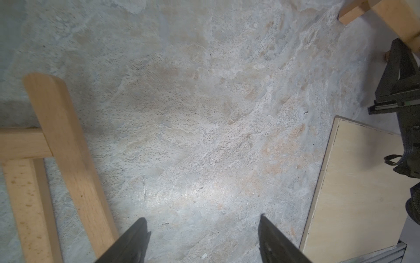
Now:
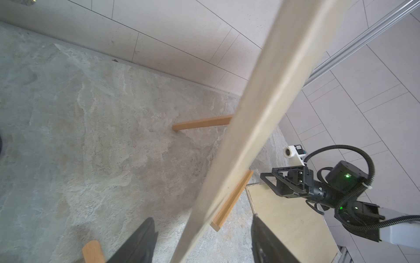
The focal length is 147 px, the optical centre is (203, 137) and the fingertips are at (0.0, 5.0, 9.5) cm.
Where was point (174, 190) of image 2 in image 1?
[219, 65]
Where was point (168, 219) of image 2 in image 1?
[195, 107]
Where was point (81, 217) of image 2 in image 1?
[50, 36]
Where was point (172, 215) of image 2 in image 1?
[204, 104]
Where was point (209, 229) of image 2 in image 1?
[251, 150]
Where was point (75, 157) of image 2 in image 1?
out of view
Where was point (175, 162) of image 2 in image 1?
[239, 11]
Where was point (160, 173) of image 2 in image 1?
[204, 19]
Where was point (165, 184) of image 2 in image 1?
[207, 47]
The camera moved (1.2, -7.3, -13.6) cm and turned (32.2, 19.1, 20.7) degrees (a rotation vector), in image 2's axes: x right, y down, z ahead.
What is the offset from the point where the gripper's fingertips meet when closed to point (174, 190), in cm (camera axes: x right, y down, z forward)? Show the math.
Match in image 1: (219, 65)
Lens distortion: small, but non-square pixels can throw off triangulation
Depth ≈ 31.5 cm
Right of the camera ≈ -6.3 cm
Down from the camera ≈ 10.4 cm
Offset = (right, down, depth) − fingertips = (-6.3, 10.4, 31.5) − (0.0, 5.0, 9.5) = (-6.3, 5.4, 22.0) cm
Between the fingers? no
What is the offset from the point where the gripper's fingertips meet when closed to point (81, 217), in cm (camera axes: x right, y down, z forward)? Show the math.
Match in image 1: (50, 36)
Lens distortion: small
Without the rotation = (50, 36) rotated by (-32.2, -19.1, -20.7) degrees = (-98, 196)
Disparity in x = -98 − 81 = -179 px
Pixels from centre = -98 − 203 = -301 px
Depth = (focal length × move right − pixels from centre × move ahead) / disparity = (147 × 1.2 − (-301) × (-13.6)) / (-179) = (176.4 − 4093.6) / (-179) = -3917.2 / (-179) = 21.9 cm
Right of the camera ≈ -18.2 cm
Down from the camera ≈ 11.2 cm
Offset = (right, down, depth) − fingertips = (-18.2, 11.2, 21.9) − (0.0, 5.0, 9.5) = (-18.2, 6.2, 12.4) cm
Between the fingers? no
